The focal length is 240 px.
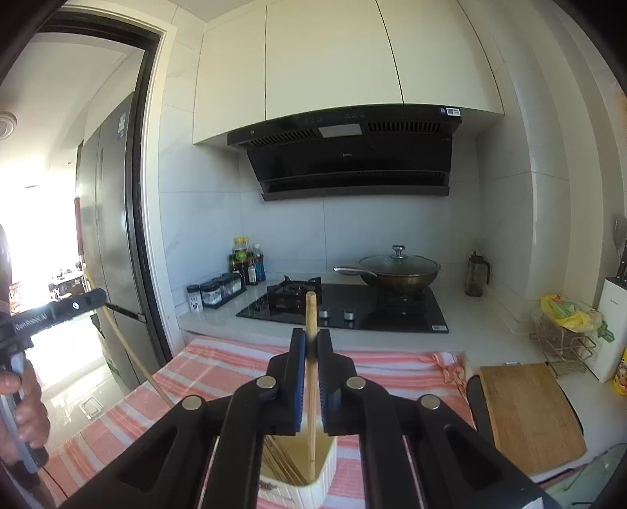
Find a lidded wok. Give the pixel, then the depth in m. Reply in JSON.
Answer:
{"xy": [400, 270], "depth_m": 0.754}

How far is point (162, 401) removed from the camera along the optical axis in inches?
18.76

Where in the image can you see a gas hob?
(345, 305)

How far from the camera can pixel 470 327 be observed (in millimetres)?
653

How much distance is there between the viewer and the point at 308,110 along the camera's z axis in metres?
0.709

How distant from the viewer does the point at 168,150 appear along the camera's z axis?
29.96 inches

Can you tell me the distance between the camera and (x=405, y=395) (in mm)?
491

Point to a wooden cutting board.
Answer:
(529, 411)

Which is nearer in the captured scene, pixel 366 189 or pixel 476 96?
pixel 476 96

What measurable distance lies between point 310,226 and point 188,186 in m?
0.631

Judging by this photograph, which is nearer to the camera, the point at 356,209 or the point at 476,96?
the point at 476,96

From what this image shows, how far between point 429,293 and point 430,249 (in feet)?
0.766

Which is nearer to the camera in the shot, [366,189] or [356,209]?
[366,189]

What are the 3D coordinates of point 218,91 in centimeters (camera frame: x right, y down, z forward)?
(-40.0, -78.9, 78.6)

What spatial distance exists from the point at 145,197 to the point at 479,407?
3.786 feet

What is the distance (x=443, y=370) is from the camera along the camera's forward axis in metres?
0.532

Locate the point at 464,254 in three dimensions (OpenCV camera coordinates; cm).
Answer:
(74.6, -7.7, 98.8)

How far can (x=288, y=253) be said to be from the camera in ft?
4.236

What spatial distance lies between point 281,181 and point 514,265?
104.1cm

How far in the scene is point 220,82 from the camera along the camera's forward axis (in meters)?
0.772
